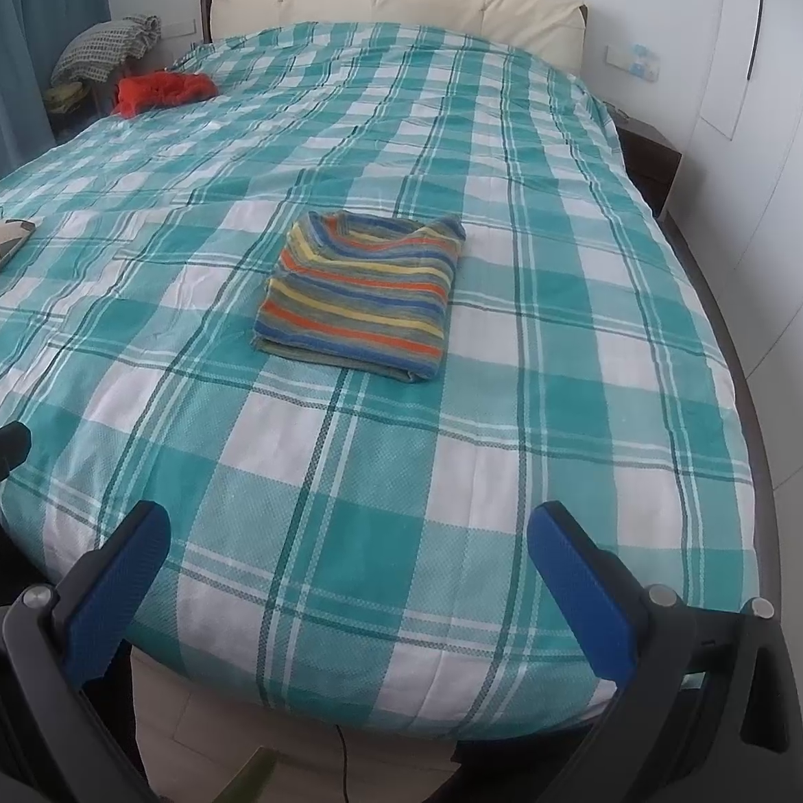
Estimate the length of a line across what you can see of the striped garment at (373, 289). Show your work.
Real size ≈ 20.7 cm
Endpoints: (272, 272), (451, 303)
Apparent size = sqrt((451 - 272)^2 + (303 - 272)^2) = 182 px
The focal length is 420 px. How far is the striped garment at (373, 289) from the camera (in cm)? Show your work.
Distance from the camera = focal length * real size / apparent size = 420 * 20.7 / 182 = 47.8 cm
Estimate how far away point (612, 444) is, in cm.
34.6
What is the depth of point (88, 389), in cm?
39.6
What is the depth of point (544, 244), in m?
0.529
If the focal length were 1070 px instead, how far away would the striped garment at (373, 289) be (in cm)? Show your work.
Distance from the camera = focal length * real size / apparent size = 1070 * 20.7 / 182 = 121.7 cm
